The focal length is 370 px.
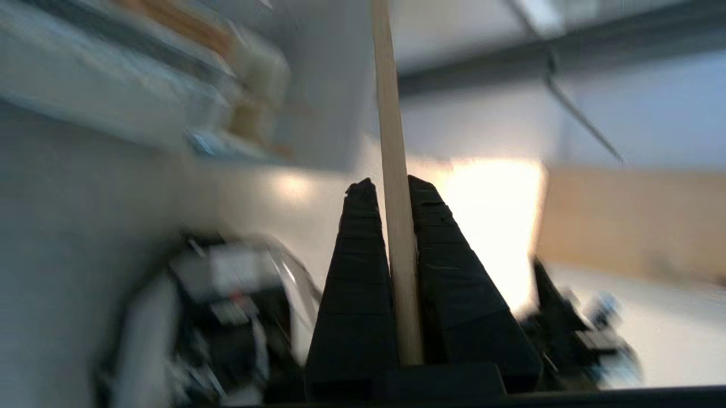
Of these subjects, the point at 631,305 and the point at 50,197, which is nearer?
the point at 50,197

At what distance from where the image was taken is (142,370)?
2.656ft

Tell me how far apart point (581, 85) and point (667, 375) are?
6.216 ft

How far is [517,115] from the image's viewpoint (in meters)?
0.865

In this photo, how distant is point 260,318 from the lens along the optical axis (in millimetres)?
1003

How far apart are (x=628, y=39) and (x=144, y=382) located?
113.2 cm

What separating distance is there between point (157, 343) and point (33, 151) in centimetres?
51.9

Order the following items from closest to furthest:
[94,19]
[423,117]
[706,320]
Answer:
[94,19] < [423,117] < [706,320]

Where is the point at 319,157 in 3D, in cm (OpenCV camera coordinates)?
(-6.0, -7.4, 52.4)

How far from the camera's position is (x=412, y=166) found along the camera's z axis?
1668mm

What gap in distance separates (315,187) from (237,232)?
1.012 feet

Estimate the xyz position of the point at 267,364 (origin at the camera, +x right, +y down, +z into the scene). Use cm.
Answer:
(-26.1, 43.4, 102.4)

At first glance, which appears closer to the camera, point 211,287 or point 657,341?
point 211,287

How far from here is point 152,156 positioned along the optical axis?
0.976m

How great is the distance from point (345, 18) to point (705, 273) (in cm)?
205.6

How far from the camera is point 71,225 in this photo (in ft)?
2.940

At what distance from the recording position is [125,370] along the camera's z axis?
79.9 cm

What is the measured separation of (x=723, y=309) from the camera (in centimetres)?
163.7

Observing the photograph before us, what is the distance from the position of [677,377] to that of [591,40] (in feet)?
6.453

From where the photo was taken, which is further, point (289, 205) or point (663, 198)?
point (663, 198)

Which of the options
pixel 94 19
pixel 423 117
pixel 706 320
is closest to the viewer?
pixel 94 19

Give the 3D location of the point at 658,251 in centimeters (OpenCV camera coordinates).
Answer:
(147.8, 21.3, 180.8)

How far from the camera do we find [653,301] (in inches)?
72.17
